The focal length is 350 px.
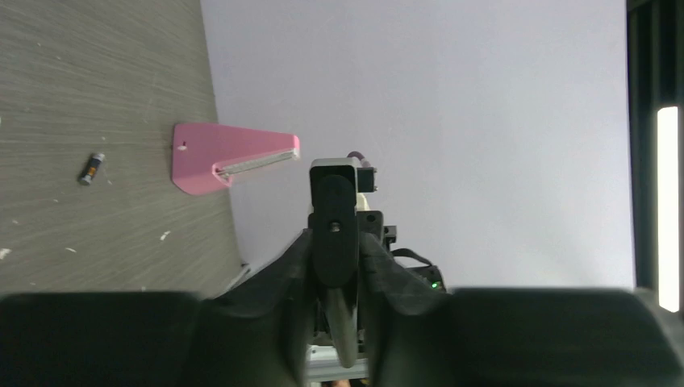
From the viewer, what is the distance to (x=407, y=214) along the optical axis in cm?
82.2

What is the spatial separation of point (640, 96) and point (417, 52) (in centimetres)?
221.3

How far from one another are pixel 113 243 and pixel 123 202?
0.05 m

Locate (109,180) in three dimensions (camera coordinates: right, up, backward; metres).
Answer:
(-0.277, 0.017, -0.410)

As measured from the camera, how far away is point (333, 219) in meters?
0.12

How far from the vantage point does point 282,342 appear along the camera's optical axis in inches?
3.02

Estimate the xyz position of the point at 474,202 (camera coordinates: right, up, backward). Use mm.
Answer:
(311, -20, -815)

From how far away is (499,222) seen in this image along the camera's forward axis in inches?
32.28

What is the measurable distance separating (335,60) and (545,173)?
0.55 m

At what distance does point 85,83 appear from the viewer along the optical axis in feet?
1.28

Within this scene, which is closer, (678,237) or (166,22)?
(166,22)

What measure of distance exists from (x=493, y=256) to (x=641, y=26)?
2.27m

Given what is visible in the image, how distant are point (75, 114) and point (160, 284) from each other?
9.61 inches

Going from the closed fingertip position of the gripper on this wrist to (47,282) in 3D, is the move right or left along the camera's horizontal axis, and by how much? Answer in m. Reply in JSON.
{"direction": "left", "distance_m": 0.266}

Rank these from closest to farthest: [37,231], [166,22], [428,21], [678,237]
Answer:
[37,231] < [166,22] < [428,21] < [678,237]

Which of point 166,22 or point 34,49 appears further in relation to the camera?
point 166,22

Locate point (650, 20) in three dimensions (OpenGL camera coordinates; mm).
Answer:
(1807, 1018, -2021)

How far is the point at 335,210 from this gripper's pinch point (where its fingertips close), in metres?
0.03

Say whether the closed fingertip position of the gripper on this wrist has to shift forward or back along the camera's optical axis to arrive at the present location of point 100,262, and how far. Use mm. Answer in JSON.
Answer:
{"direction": "forward", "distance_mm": 231}

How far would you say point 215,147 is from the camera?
563 mm

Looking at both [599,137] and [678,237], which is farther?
[678,237]

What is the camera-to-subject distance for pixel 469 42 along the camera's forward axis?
77.0 cm

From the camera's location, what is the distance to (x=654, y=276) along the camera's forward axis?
224.3 cm

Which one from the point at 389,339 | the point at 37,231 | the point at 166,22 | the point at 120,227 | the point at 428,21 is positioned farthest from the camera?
the point at 428,21

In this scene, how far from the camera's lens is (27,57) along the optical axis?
12.69 inches

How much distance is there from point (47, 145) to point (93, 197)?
72 millimetres

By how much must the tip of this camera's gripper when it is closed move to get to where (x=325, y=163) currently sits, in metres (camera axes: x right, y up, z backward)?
(-0.012, 0.046, -0.164)
